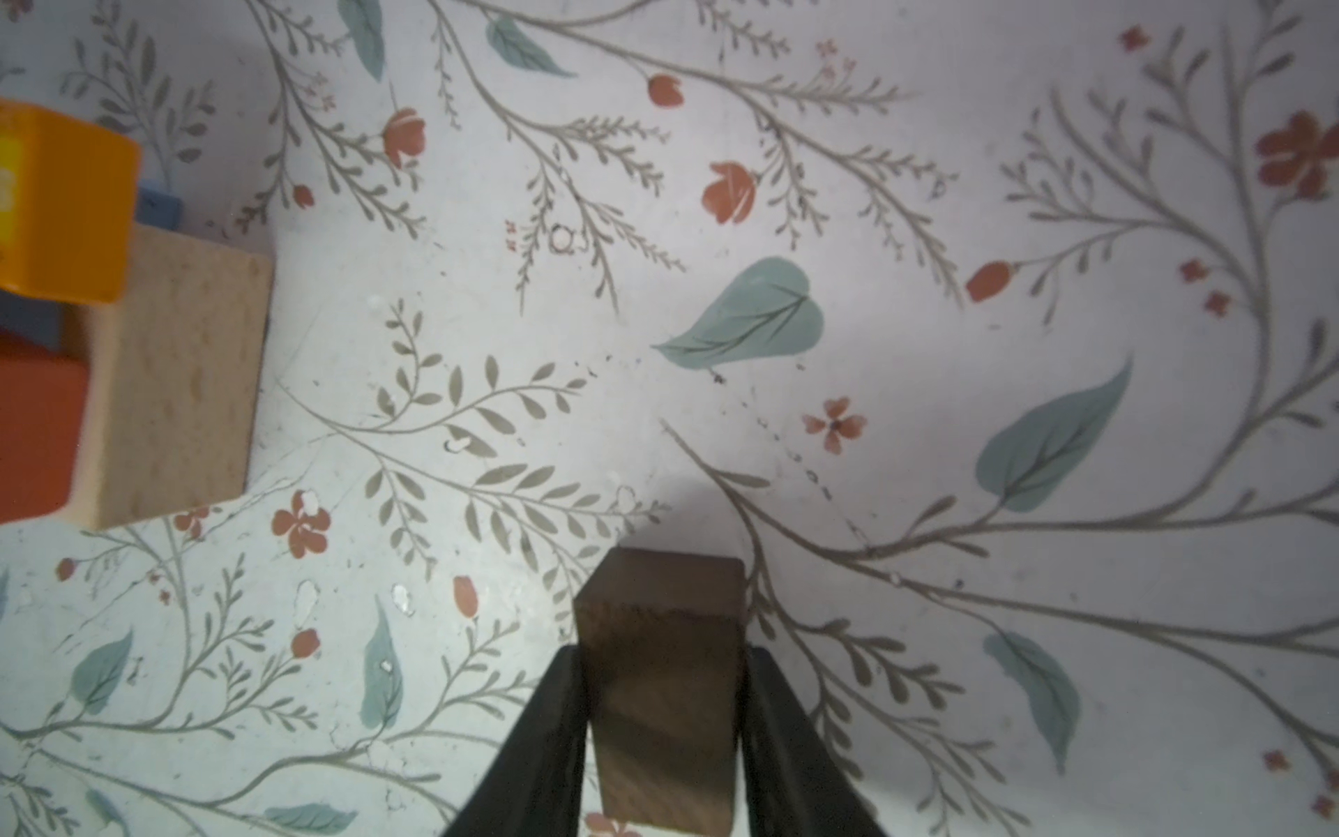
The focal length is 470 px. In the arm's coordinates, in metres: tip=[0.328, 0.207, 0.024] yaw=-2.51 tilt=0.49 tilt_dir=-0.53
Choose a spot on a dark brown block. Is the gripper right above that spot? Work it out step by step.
Dark brown block: pixel (657, 602)
Spot straight below the gripper: (660, 673)
Offset right in the picture ≈ 0.003 m
Offset up in the picture ≈ 0.019 m
Picture right, in the arm's axes = (cos(yaw), sin(yaw)) = (cos(-2.51), sin(-2.51)) = (-0.807, -0.590)
Picture up, in the arm's axes = (-sin(yaw), cos(yaw)) = (0.590, -0.807)
Move = offset right × picture right + offset up × picture up = 0.003 × (-0.807, -0.590) + 0.019 × (0.590, -0.807) = (0.009, -0.017) m
New position = tip + move = (0.328, 0.207) + (0.009, -0.017) = (0.337, 0.190) m
Distance to move = √(0.009² + (-0.017)²) = 0.019 m
Lined up (within 0.02 m)? 0.019 < 0.02, so yes
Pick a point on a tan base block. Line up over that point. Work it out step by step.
Tan base block: pixel (169, 347)
Spot straight below the gripper: (660, 673)
Offset right in the picture ≈ -0.104 m
Offset up in the picture ≈ 0.063 m
Picture right, in the arm's axes = (cos(yaw), sin(yaw)) = (cos(-2.51), sin(-2.51)) = (-0.807, -0.590)
Picture up, in the arm's axes = (-sin(yaw), cos(yaw)) = (0.590, -0.807)
Move = offset right × picture right + offset up × picture up = -0.104 × (-0.807, -0.590) + 0.063 × (0.590, -0.807) = (0.121, 0.011) m
New position = tip + move = (0.328, 0.207) + (0.121, 0.011) = (0.449, 0.218) m
Distance to move = √(0.121² + 0.011²) = 0.121 m
Lined up before moving (within 0.02 m)? 0.121 ≥ 0.02, so no
